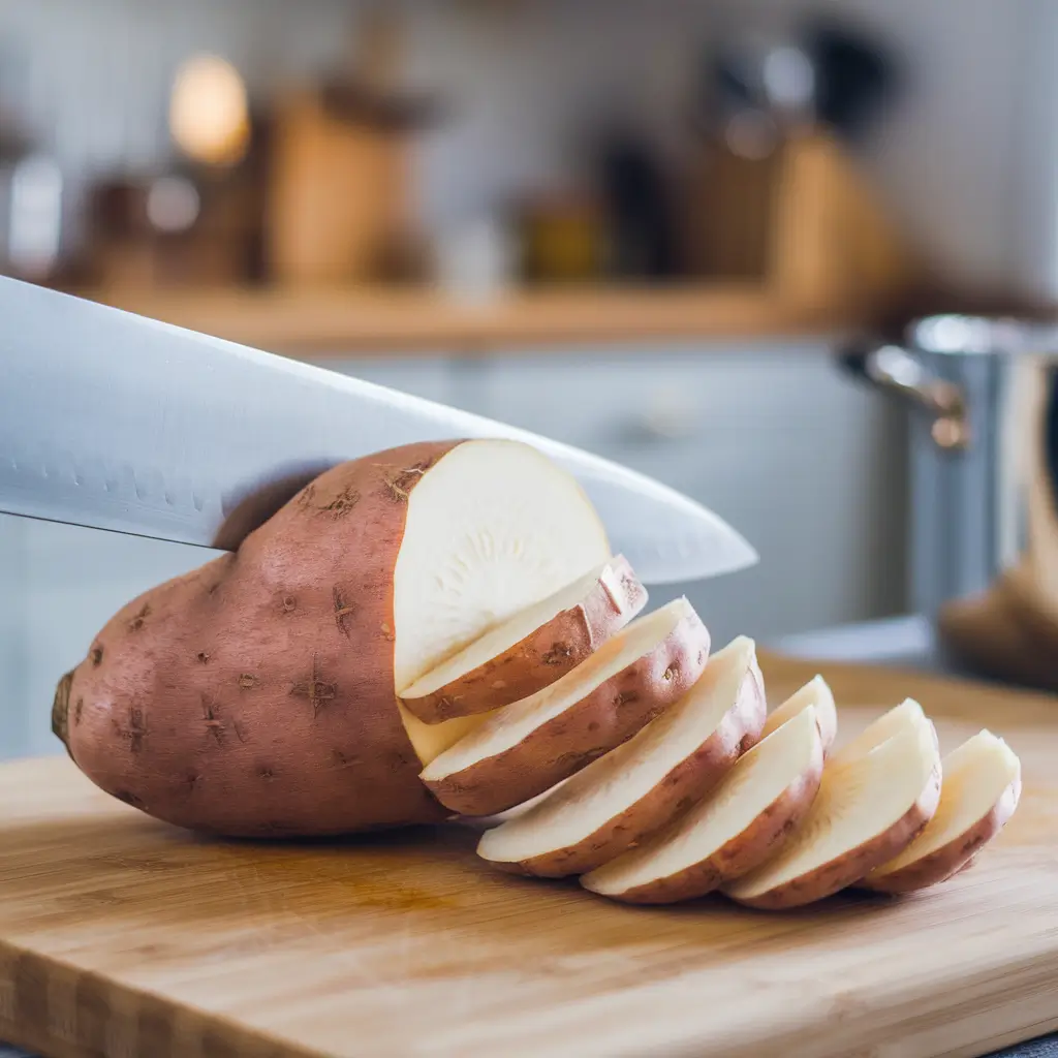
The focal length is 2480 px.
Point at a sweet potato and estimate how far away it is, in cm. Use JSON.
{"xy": [323, 645], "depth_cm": 50.8}
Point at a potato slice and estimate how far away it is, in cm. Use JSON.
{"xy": [572, 716], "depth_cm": 48.9}
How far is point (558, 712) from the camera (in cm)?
49.0
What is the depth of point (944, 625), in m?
0.634
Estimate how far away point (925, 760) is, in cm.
48.3
